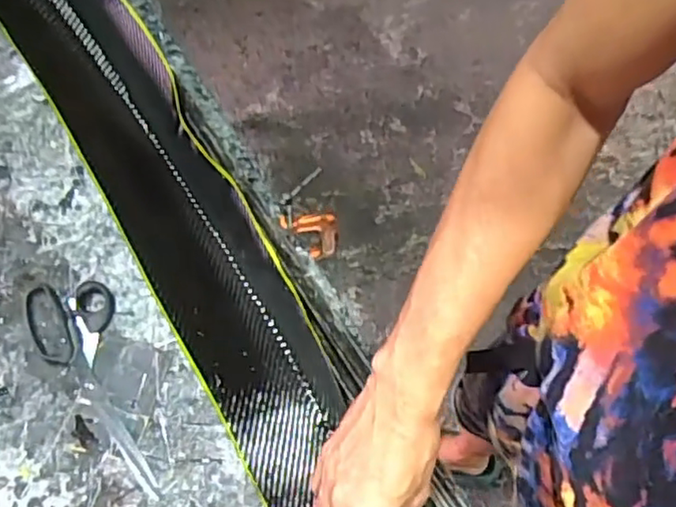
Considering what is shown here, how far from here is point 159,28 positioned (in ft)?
2.710

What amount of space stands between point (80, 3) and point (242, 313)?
0.413 metres

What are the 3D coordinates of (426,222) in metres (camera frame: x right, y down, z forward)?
(0.219, -0.078, 1.565)

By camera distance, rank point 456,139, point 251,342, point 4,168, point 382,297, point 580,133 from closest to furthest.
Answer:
point 580,133 → point 251,342 → point 4,168 → point 382,297 → point 456,139

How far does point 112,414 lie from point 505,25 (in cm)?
170.1

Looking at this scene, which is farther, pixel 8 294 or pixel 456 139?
pixel 456 139

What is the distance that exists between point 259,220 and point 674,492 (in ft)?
1.409

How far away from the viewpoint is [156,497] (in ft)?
1.902

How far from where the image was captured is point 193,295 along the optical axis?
623 mm

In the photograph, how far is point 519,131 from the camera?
1.213 ft

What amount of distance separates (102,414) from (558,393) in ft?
1.415

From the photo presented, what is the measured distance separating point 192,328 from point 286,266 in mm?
107

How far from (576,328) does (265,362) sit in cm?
31.0

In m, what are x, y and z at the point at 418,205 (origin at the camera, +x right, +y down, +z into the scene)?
(0.204, -0.121, 1.597)

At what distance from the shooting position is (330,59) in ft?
6.330

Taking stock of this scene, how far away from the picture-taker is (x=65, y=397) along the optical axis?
61.8 centimetres

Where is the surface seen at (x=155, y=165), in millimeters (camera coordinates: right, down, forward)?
(-197, -95, 682)

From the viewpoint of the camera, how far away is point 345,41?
196.5 centimetres

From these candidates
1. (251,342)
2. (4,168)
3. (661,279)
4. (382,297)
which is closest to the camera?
(661,279)

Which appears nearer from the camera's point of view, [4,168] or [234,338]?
[234,338]

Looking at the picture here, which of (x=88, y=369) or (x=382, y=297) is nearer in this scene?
(x=88, y=369)

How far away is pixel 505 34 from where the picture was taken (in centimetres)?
187.8

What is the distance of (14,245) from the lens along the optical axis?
687 millimetres
